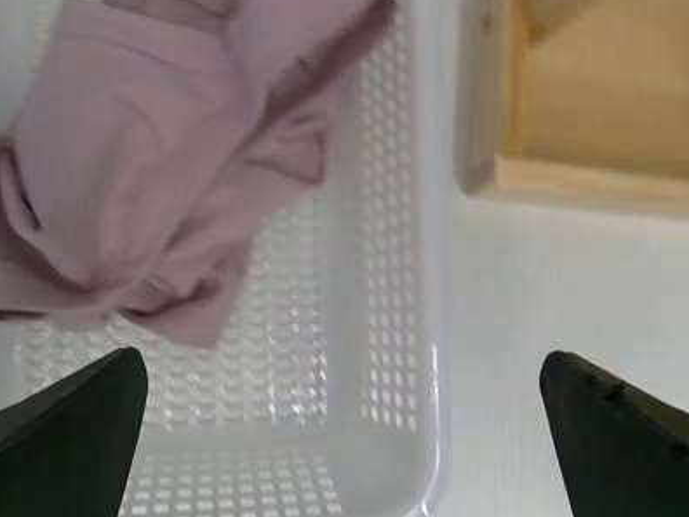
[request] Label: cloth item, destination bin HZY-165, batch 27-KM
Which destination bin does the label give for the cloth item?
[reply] The label gives destination bin HZY-165.
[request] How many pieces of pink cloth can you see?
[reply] One piece
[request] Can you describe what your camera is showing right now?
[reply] A crumpled dusty pink cloth lies in a white plastic basket with small holes in it. To the right, part of a light wooden box sits on a white surface. The dark tips of your gripper show at the lower left and lower right.
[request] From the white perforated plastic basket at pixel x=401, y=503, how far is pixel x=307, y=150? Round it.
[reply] 21 cm
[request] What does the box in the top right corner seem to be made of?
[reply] It seems to be made of light-coloured wood.
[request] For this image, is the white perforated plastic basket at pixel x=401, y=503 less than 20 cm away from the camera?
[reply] no
